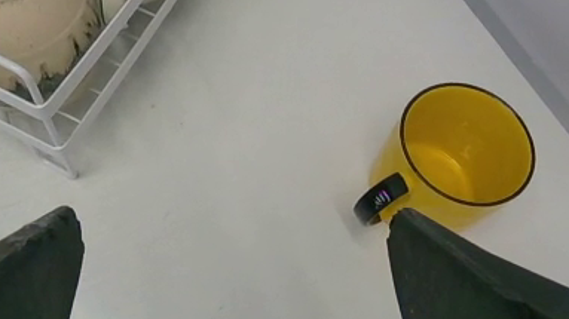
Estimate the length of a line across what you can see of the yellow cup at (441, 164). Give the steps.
Physical span ≈ 8.9 cm
Edge pixels: (391, 137), (506, 201)
Span in the image = √((506 - 391)² + (201 - 137)²) = 132 px
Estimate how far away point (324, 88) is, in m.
0.479
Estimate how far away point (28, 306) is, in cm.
11.2
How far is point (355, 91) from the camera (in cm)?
48.0
